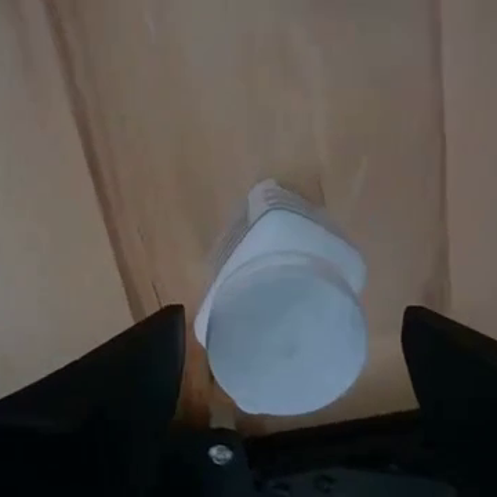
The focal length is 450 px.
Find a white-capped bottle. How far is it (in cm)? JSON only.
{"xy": [282, 320], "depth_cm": 10.5}
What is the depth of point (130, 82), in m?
0.16
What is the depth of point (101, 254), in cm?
18.3
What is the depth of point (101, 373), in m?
0.07
